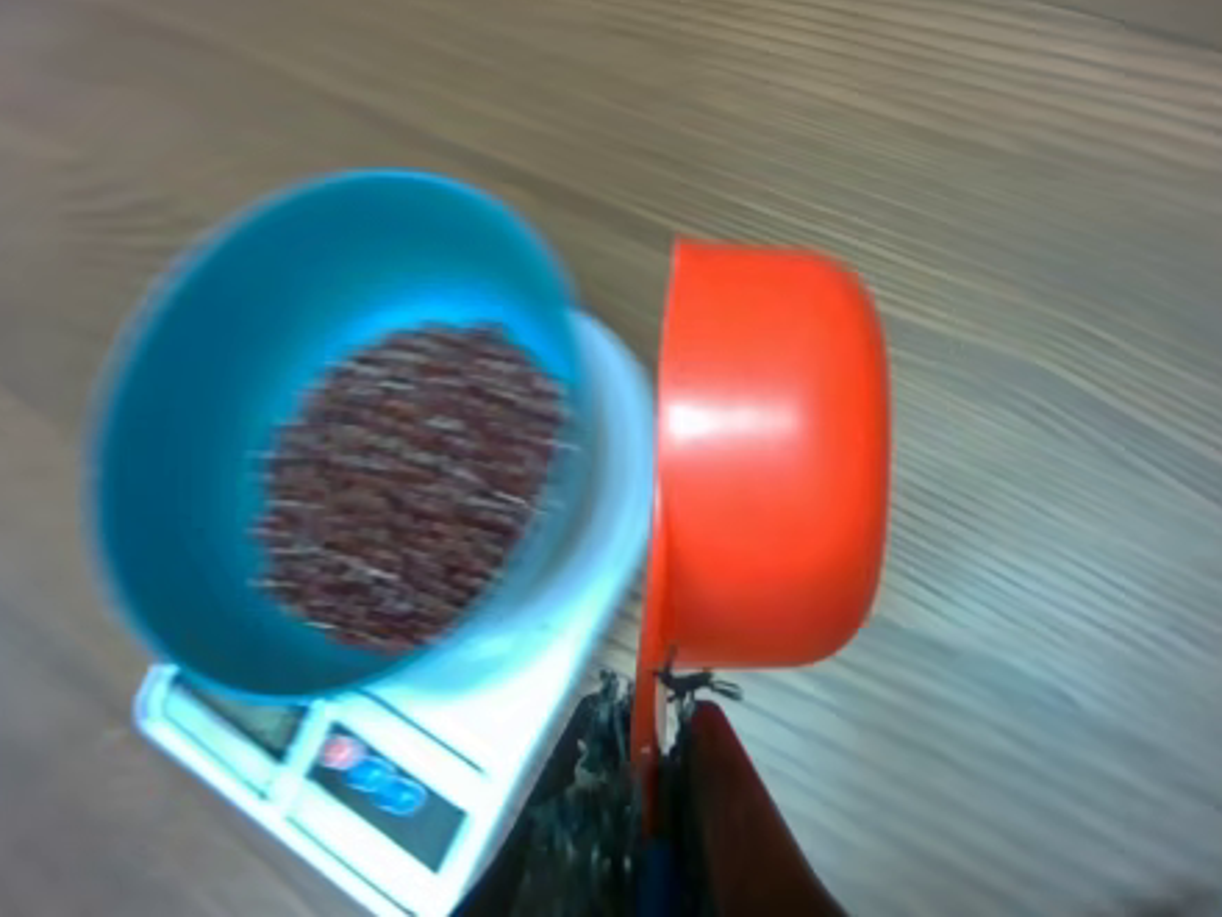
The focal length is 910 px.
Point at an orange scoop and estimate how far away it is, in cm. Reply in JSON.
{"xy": [770, 373], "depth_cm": 11.0}
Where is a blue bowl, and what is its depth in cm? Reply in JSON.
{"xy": [376, 251], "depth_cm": 32.2}
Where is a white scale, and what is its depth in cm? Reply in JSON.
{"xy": [381, 776], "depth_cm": 31.8}
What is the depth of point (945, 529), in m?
0.319
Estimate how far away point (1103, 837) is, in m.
0.279
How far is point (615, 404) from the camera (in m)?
0.321
